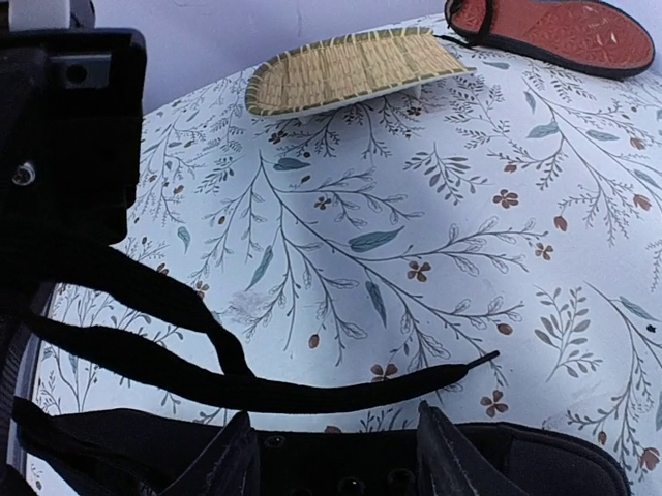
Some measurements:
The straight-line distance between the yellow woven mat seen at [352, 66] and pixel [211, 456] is 378 mm.
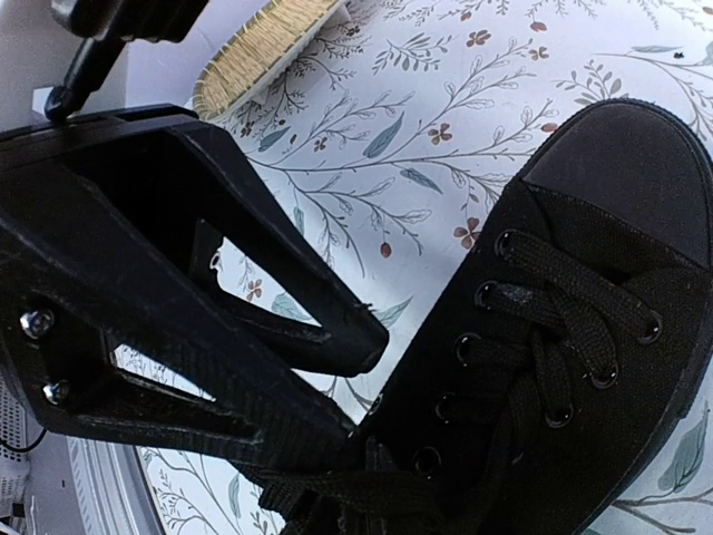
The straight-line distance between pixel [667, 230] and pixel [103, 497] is 429 mm.
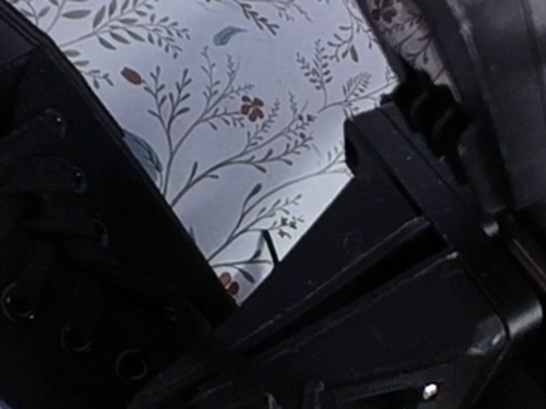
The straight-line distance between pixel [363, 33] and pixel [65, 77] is 230 mm.
